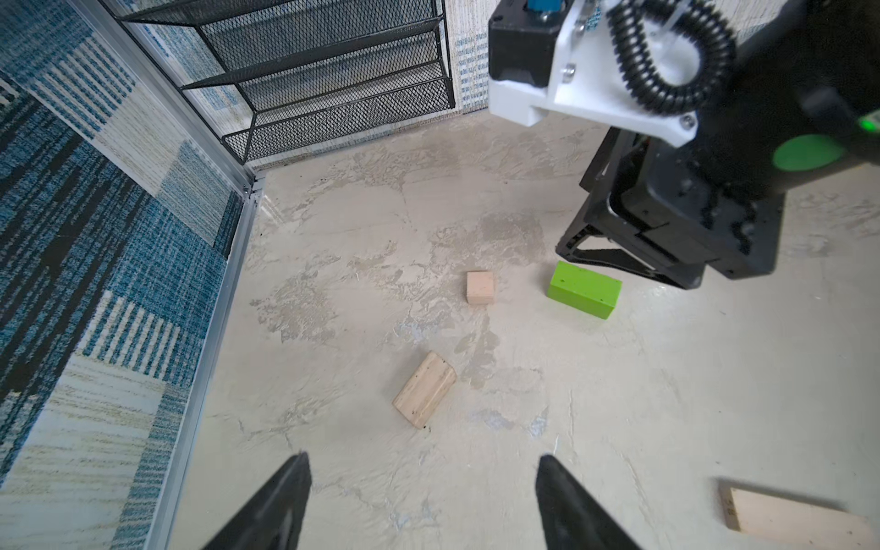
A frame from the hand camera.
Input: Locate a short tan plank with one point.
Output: [424, 390]
